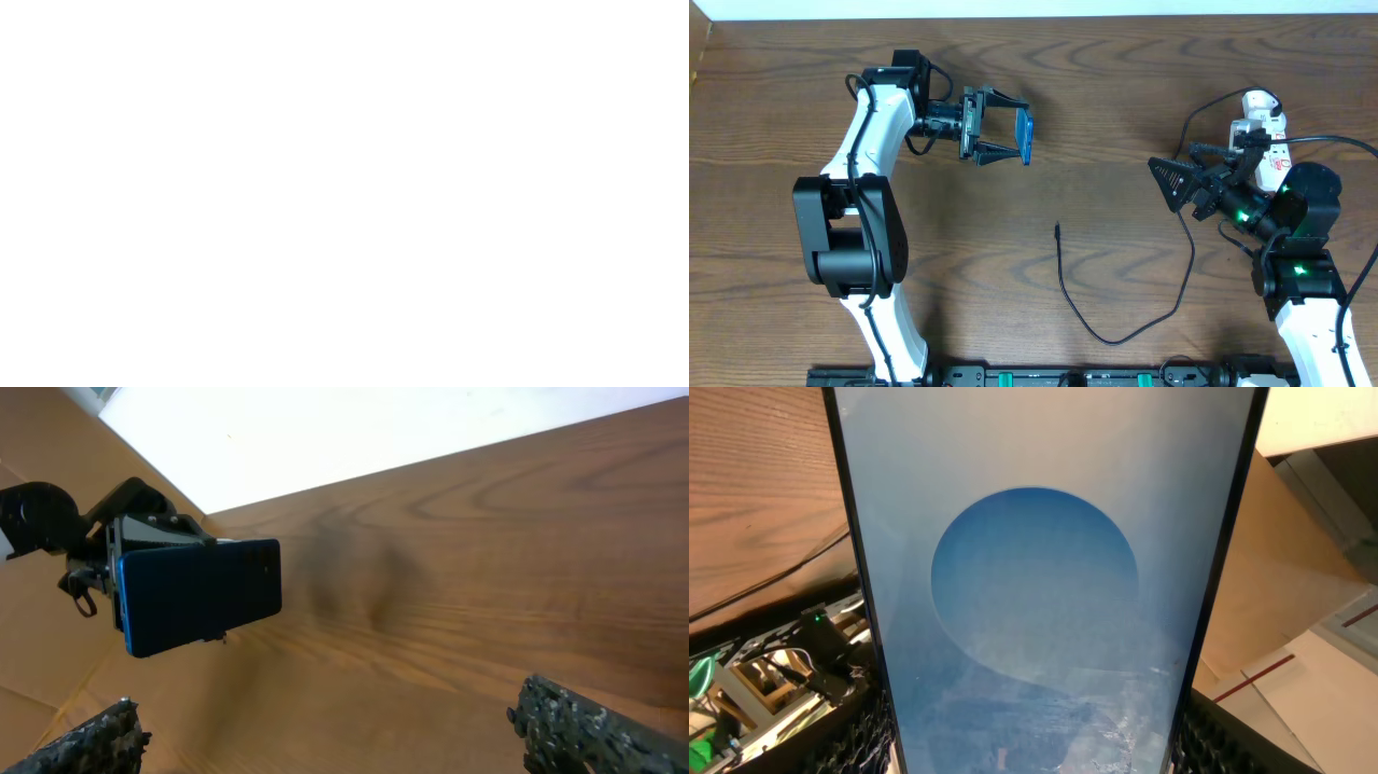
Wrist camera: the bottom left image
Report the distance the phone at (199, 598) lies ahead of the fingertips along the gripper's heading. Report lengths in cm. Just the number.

19.0

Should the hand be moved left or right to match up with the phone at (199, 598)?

left

